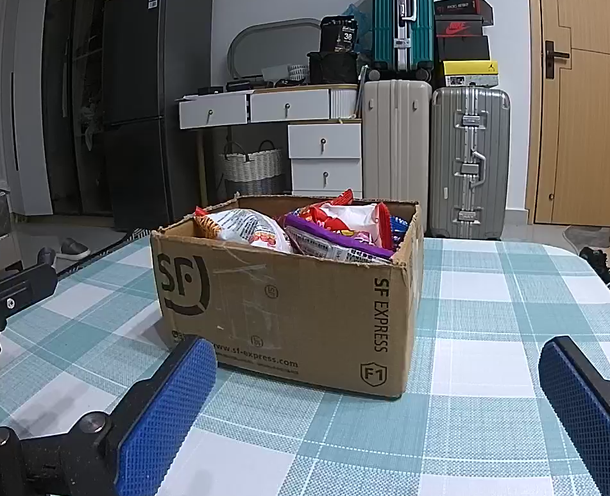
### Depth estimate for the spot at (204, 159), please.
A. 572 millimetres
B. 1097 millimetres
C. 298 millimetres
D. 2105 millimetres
D. 2105 millimetres

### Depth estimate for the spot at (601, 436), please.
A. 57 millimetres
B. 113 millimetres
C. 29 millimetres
A. 57 millimetres

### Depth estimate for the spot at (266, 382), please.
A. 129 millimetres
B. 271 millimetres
B. 271 millimetres

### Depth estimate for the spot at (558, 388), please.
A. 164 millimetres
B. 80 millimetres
B. 80 millimetres

